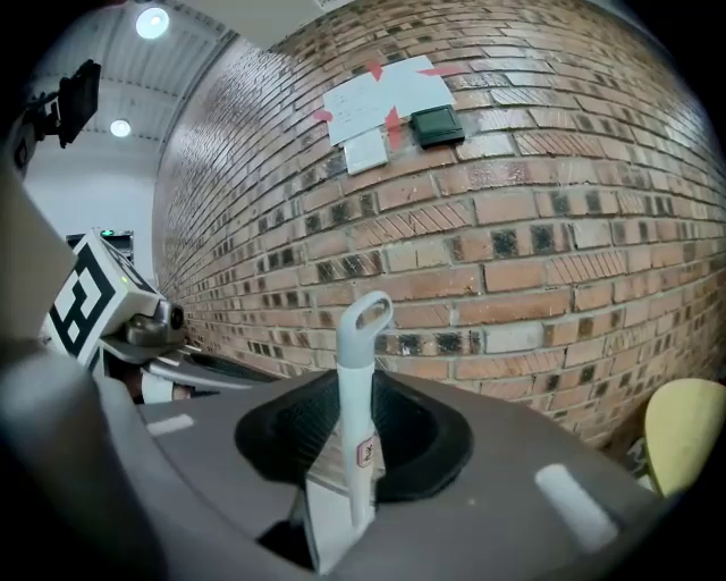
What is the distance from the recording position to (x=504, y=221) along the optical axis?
0.239 metres

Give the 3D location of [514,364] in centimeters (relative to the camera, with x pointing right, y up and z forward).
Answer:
(30.5, -15.5, 25.9)

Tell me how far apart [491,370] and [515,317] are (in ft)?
0.390

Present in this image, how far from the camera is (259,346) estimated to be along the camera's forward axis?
23.04 inches

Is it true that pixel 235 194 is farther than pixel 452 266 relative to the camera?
Yes

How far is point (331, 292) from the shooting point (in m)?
0.406

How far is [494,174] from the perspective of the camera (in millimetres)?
230

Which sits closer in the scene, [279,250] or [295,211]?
[295,211]

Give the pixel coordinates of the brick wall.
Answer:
(546, 226)

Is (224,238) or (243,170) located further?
(224,238)

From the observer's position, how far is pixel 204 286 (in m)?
0.771

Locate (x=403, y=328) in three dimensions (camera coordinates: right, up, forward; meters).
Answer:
(0.086, -0.086, 0.348)

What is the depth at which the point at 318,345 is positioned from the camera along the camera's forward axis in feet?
1.483

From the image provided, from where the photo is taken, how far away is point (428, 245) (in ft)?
0.993

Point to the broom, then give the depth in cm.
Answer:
[354,386], 9.5 cm

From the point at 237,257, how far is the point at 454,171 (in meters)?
0.718

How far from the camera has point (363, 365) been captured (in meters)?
0.095

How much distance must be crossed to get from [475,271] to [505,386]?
10.08 inches

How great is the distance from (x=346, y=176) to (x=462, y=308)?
14.43 inches
